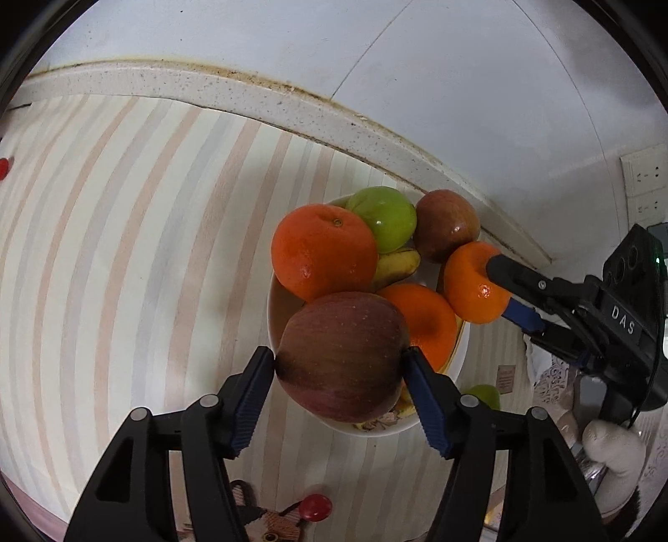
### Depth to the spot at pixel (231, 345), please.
About 17.3cm

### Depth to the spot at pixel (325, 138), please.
About 23.0cm

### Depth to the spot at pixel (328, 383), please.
About 9.0cm

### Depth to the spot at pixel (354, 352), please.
About 9.2cm

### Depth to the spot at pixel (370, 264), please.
About 14.6cm

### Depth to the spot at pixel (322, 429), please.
About 19.1cm

